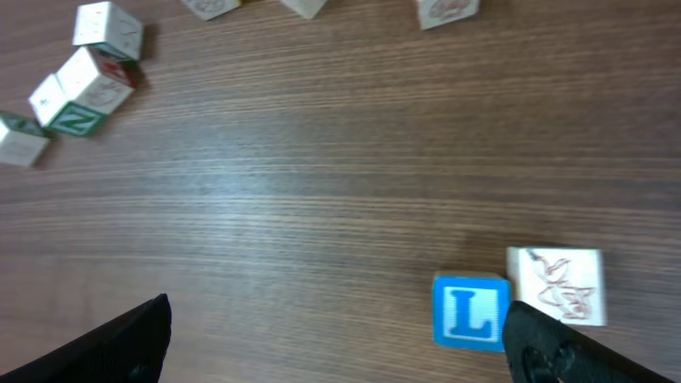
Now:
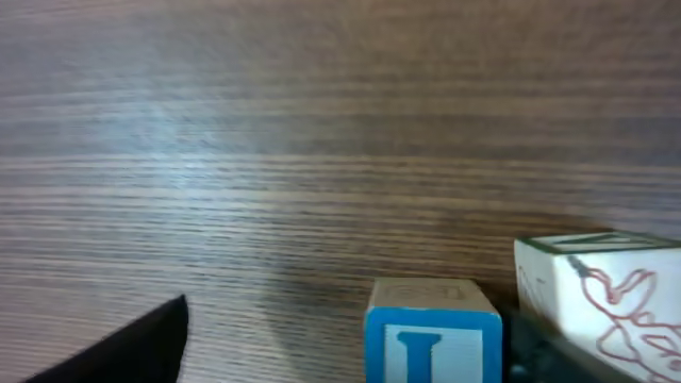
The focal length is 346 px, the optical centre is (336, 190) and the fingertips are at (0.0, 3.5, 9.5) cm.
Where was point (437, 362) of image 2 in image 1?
[472, 305]
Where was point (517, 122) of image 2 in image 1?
[514, 180]
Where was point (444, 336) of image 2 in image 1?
[477, 293]
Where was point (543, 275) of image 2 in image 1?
[515, 260]
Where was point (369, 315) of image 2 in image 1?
[435, 282]
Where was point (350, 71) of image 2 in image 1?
[412, 149]
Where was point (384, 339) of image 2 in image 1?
[443, 294]
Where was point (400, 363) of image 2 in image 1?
[453, 307]
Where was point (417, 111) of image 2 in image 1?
[453, 172]
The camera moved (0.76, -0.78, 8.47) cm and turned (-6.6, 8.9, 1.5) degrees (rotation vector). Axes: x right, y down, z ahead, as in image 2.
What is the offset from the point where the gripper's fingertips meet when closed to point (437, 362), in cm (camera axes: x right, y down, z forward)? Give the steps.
Match in image 1: (472, 305)
Lens distortion: small
With the camera's turn undone = (472, 305) rotated by (6.6, -8.9, -1.5) degrees = (412, 255)
Disparity in y = 255 - 362 = -107 px
Pixels from centre = 255 - 190 = 65 px
Depth = (focal length * move down - pixels from centre * move ahead) / disparity = (346 * (-0.78) - 65 * 8.47) / (-107) = (-269.88 - 550.55) / (-107) = -820.43 / (-107) = 7.7 cm
Right of the camera = (x - centre x) * depth / focal length = (437 - 336) * 7.7 / 346 = 2.2 cm
Down from the camera = (y - centre y) * depth / focal length = (362 - 190) * 7.7 / 346 = 3.8 cm
From the fingertips = (right, down, depth) - fingertips = (2.2, 3.8, 7.7) - (0.0, 3.5, 9.5) = (2.2, 0.3, -1.8) cm
Between the fingers? maybe
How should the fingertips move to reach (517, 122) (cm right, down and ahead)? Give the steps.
Match in image 1: (514, 180)
Lens distortion: small
With the camera's turn undone = (514, 180) rotated by (6.6, -8.9, -1.5) degrees = (451, 138)
Disparity in x = 451 - 517 = -66 px
Pixels from centre = 451 - 336 = 115 px
Depth = (focal length * move right - pixels from centre * move ahead) / disparity = (346 * 0.76 - 115 * 8.47) / (-66) = (262.96 - 974.05) / (-66) = -711.09 / (-66) = 10.8 cm
Right of the camera = (x - centre x) * depth / focal length = (517 - 336) * 10.8 / 346 = 5.6 cm
Down from the camera = (y - centre y) * depth / focal length = (122 - 190) * 10.8 / 346 = -2.1 cm
From the fingertips = (right, down, depth) - fingertips = (5.6, -2.1, 10.8) - (0.0, 3.5, 9.5) = (5.6, -5.6, 1.3) cm
Between the fingers? no
